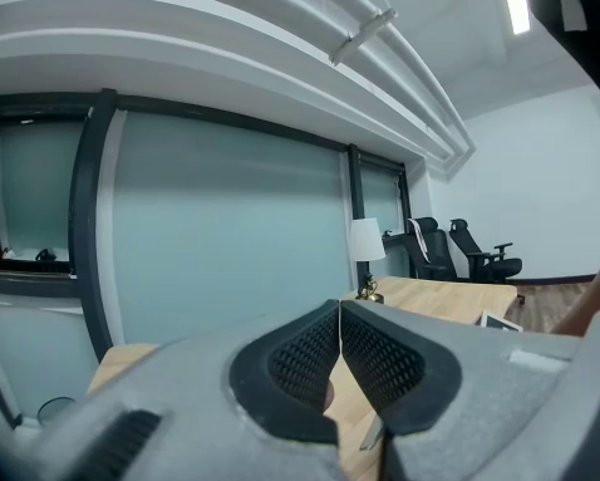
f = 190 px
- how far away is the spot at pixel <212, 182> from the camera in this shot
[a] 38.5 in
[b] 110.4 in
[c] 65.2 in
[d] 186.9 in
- [a]
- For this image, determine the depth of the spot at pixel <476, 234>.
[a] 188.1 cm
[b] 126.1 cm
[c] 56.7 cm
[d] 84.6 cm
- [a]
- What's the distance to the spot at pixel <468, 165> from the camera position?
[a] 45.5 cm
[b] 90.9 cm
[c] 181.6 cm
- [c]
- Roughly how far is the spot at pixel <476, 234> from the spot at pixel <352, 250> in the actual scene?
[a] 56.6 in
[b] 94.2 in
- [b]
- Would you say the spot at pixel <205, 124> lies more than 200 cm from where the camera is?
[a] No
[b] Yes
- [a]
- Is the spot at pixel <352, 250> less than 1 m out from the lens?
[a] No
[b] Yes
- [b]
